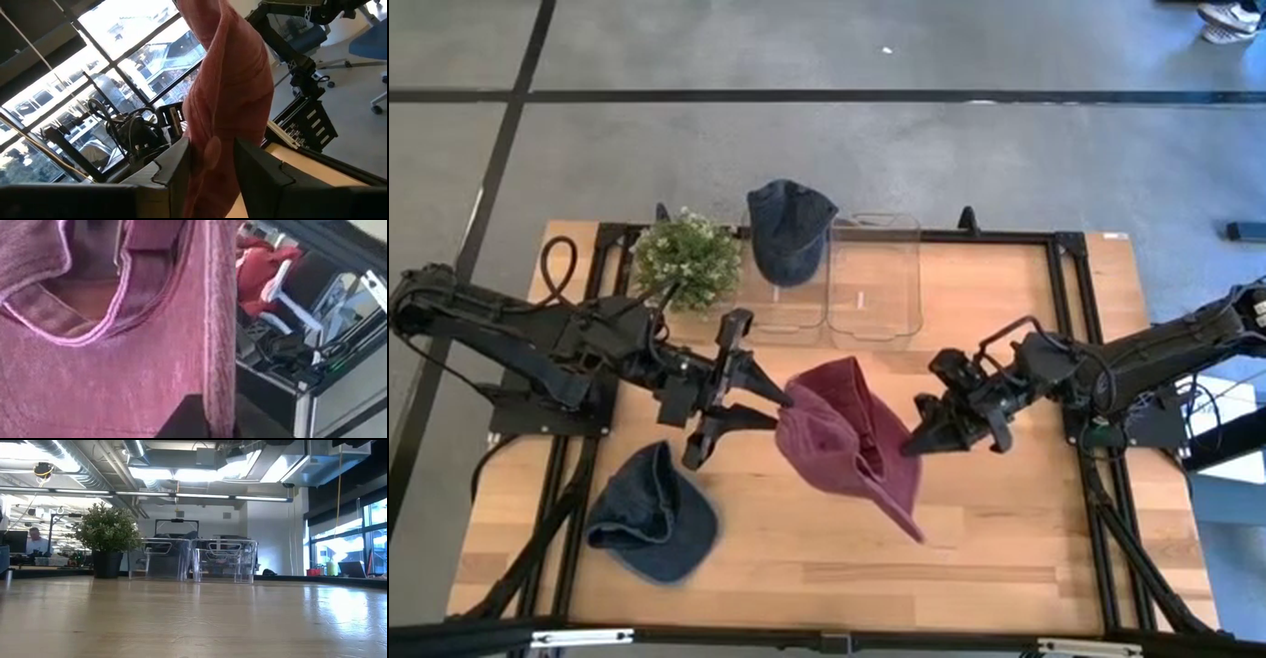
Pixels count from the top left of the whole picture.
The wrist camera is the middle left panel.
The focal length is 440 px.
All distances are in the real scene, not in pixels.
**Question:** How far is pixel (44, 307) away from pixel (60, 422)?
**Answer:** 45 mm

**Question:** How far is the maroon hat located at (214, 404) away from pixel (312, 378)?
**Answer:** 800 mm

**Question:** How far is pixel (336, 409) away from pixel (125, 436)?
**Answer:** 664 mm

